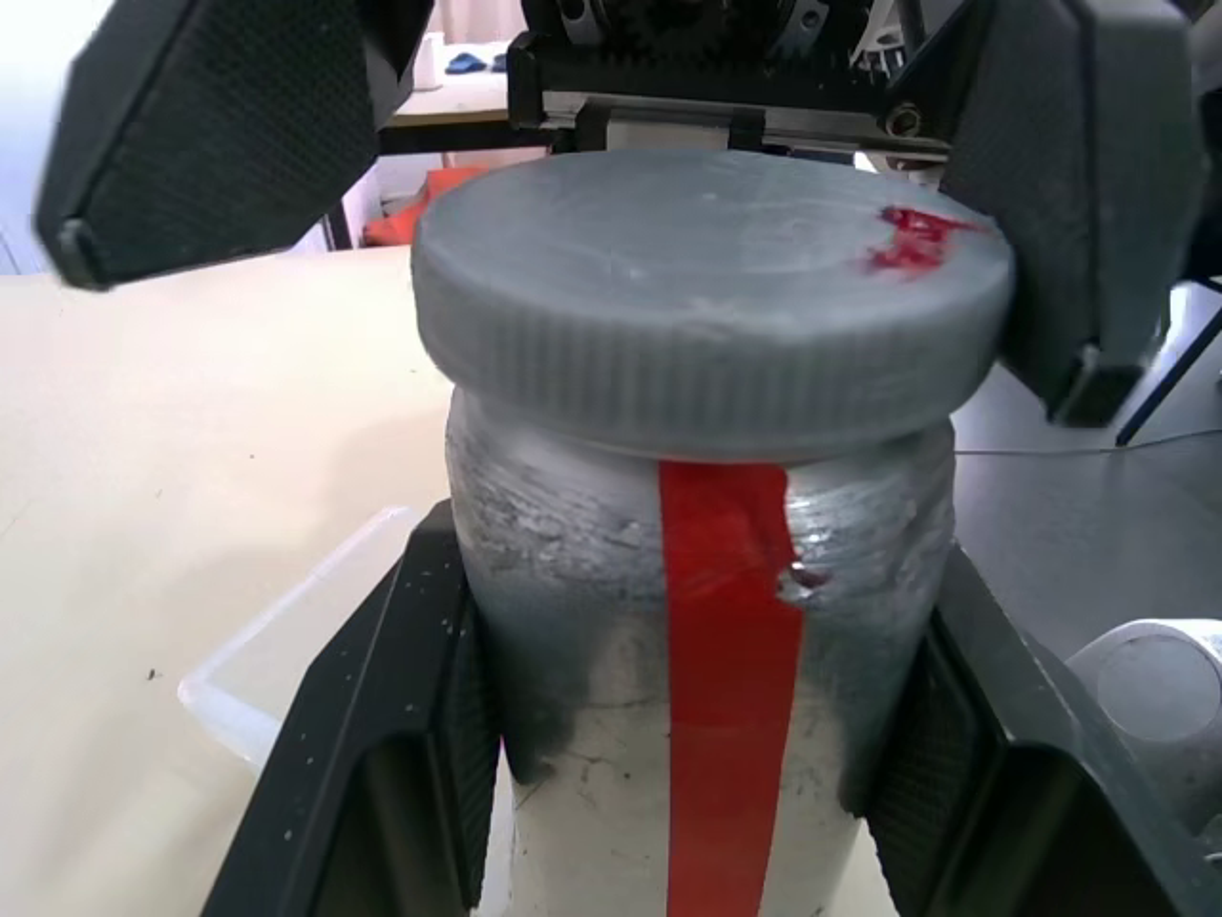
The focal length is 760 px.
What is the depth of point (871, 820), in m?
0.08
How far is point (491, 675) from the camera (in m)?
0.07
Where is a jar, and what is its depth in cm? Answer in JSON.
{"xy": [705, 650], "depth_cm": 5.9}
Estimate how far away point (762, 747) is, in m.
0.06
